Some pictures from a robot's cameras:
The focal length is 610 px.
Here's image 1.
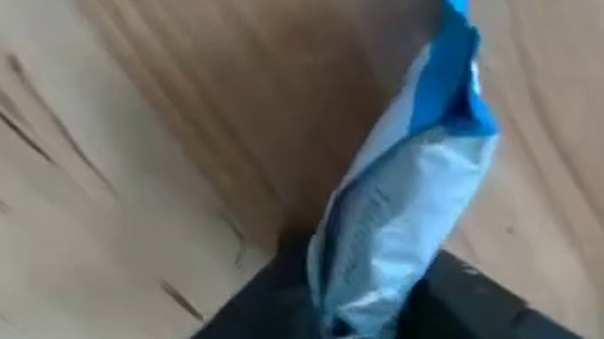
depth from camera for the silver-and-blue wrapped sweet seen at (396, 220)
About 7.5 cm
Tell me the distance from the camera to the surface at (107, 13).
About 7.3 cm
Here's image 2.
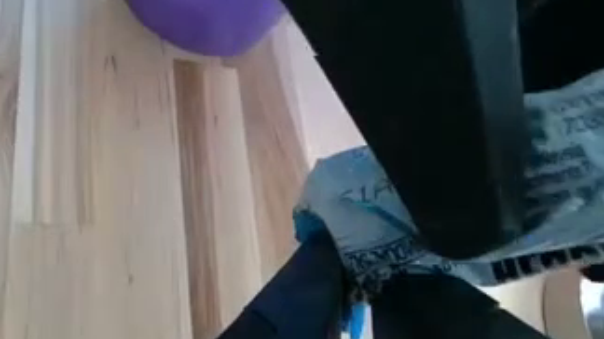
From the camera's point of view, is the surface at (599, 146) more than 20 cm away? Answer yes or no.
No
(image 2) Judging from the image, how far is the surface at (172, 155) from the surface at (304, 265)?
About 27.5 cm
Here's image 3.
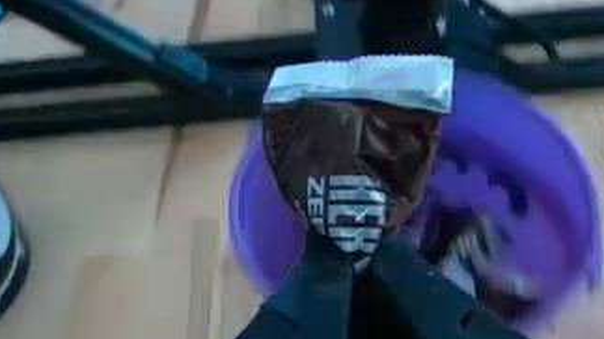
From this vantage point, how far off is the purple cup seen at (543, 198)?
About 27.5 cm
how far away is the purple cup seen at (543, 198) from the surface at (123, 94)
About 31.6 cm
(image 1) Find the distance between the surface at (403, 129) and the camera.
About 7.4 cm
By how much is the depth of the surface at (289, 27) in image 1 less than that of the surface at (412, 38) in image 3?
30.0 cm
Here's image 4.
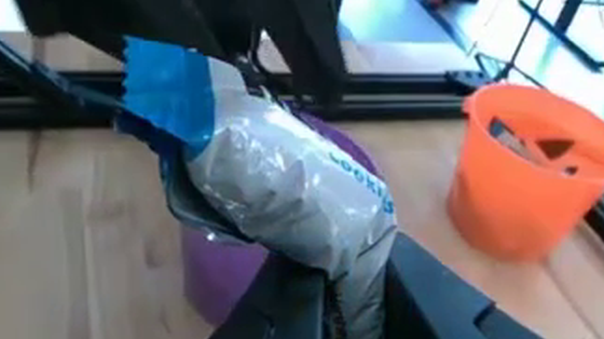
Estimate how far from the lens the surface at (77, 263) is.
About 46.6 cm
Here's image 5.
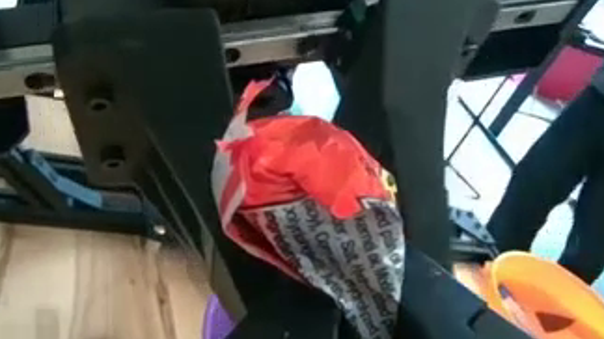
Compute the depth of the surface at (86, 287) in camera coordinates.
About 47.9 cm
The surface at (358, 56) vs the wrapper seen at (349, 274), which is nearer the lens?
The wrapper seen at (349, 274)
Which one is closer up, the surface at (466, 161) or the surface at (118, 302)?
The surface at (118, 302)
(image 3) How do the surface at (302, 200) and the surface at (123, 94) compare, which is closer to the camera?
The surface at (302, 200)
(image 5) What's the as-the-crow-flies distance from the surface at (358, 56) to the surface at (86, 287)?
About 40.7 cm
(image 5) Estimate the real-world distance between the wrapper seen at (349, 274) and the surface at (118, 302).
About 43.5 cm
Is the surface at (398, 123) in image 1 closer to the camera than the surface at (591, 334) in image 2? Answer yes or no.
Yes
